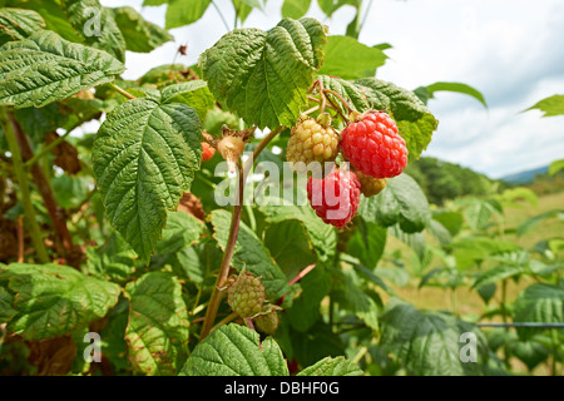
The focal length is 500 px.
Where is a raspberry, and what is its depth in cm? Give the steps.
Location: (375, 145)
Opposite edges: (354, 123), (400, 173)
Apparent span = √((400 − 354)² + (173 − 123)²) = 68 px
True span ≈ 2.1 cm
Distance from the camera = focal length × true span / apparent span = 500 × 2.1 / 68 = 15.4 cm
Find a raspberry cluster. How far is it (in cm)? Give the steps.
Location: (361, 154)
Opposite edges: (307, 189), (397, 129)
Apparent span = √((397 − 307)² + (189 − 129)²) = 108 px
True span ≈ 3.5 cm
Distance from the camera = focal length × true span / apparent span = 500 × 3.5 / 108 = 16.2 cm
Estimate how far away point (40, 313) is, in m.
0.188
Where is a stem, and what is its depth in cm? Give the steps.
Location: (233, 234)
Opposite edges: (203, 337), (278, 127)
Apparent span = √((278 − 203)² + (337 − 127)²) = 223 px
True span ≈ 8.1 cm
Distance from the camera = focal length × true span / apparent span = 500 × 8.1 / 223 = 18.2 cm
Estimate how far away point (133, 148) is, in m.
0.156
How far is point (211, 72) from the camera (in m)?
0.153
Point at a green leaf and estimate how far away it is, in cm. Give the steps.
Location: (146, 167)
Opposite edges: (133, 248), (158, 104)
Apparent span = √((158 − 133)² + (248 − 104)²) = 146 px
True span ≈ 4.5 cm
Distance from the camera = focal length × true span / apparent span = 500 × 4.5 / 146 = 15.4 cm
